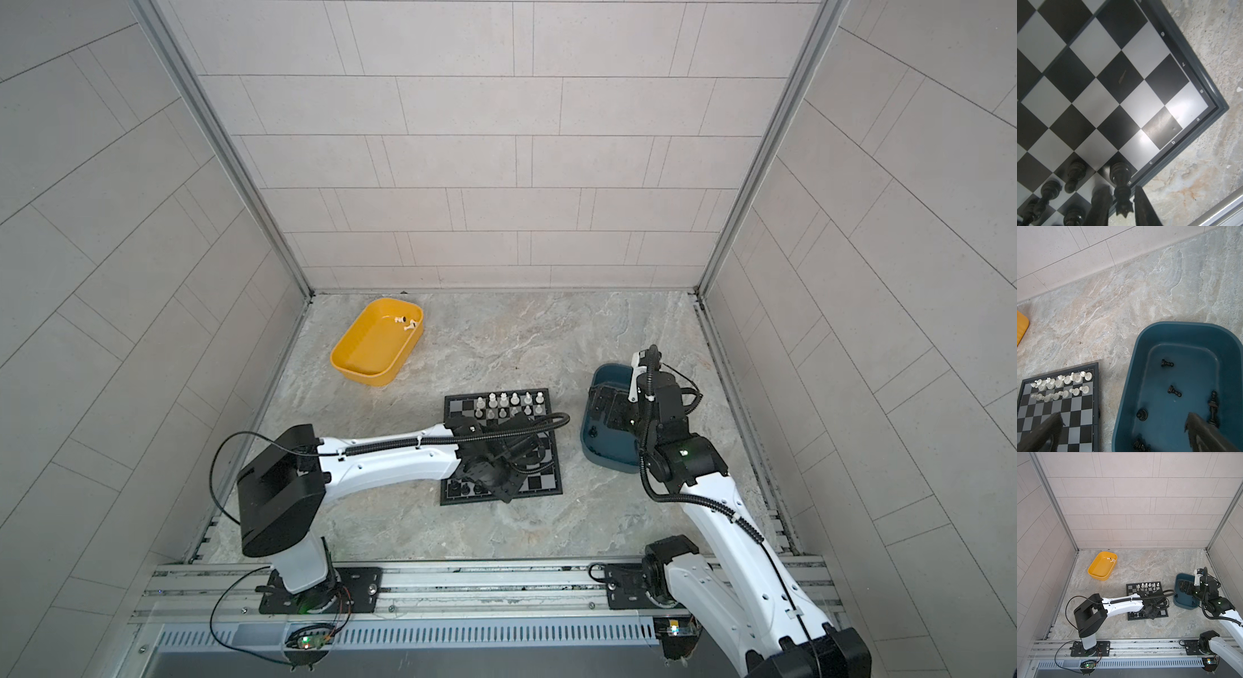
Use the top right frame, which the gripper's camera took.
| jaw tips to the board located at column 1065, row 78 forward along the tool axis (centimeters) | 4.1 |
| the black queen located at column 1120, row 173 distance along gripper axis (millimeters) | 16 |
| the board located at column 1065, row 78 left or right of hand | left |
